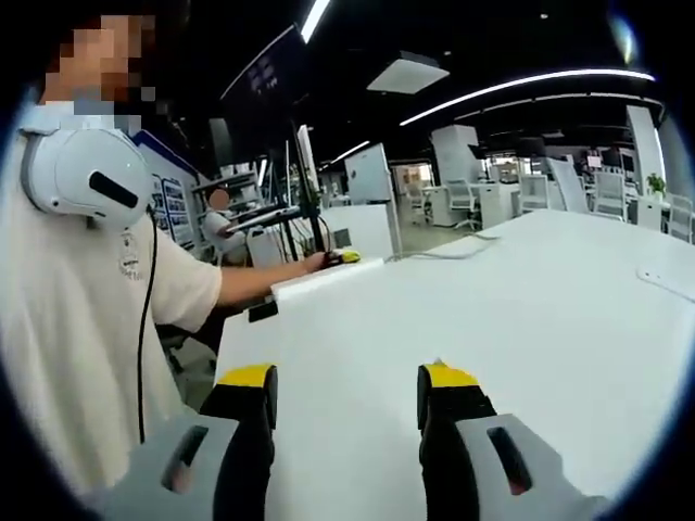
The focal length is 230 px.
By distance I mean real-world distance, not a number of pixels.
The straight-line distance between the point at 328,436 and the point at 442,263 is 14 inches.
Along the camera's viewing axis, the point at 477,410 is 3 inches out.
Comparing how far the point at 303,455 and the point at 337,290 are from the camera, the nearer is the point at 303,455.
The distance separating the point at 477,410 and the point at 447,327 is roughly 6 inches.
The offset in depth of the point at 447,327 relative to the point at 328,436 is 4 inches.
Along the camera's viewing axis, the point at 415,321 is 10 inches out.
